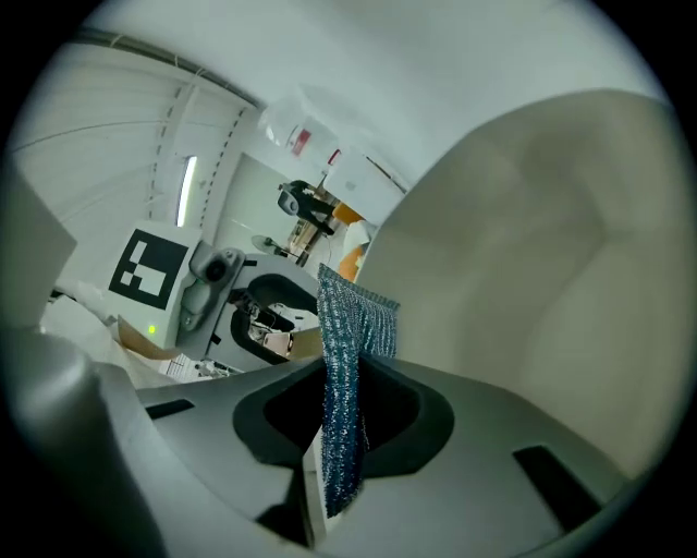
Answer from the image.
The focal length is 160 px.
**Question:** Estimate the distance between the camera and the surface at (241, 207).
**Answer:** 3.4m

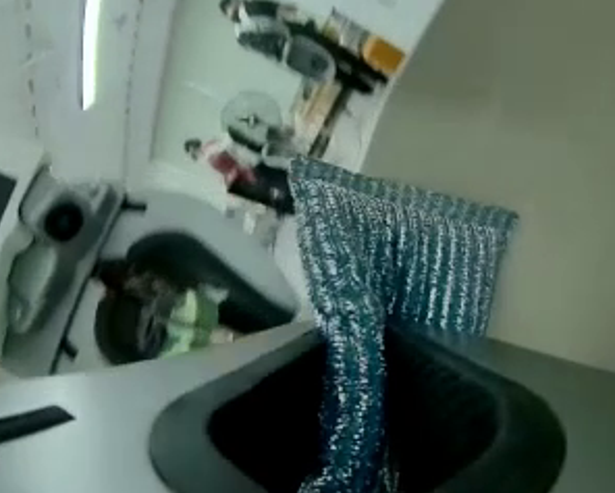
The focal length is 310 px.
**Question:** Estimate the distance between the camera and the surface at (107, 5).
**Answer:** 2.4m

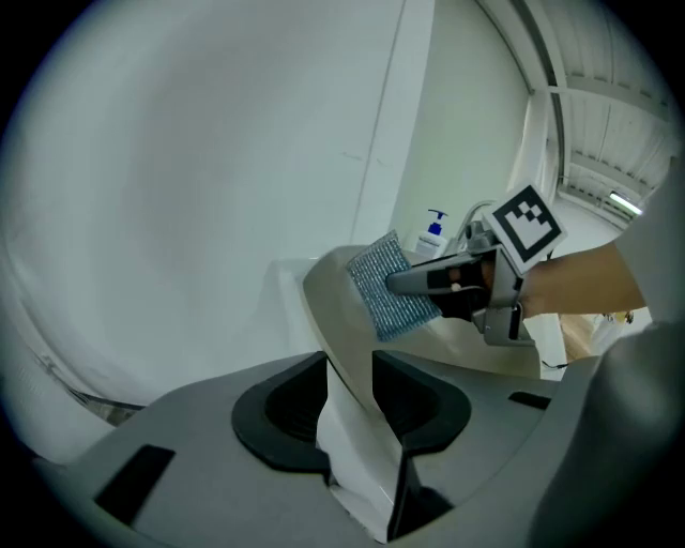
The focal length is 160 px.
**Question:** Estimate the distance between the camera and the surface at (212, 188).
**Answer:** 0.2m

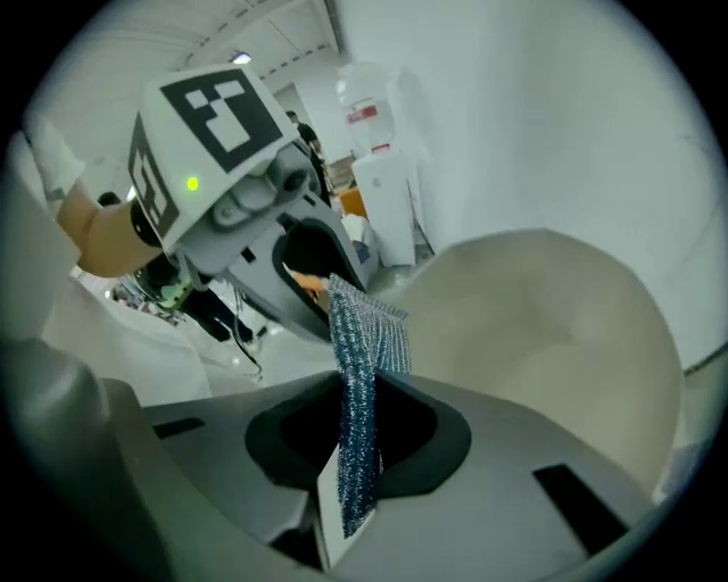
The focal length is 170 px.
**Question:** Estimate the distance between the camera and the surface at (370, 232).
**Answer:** 1.2m

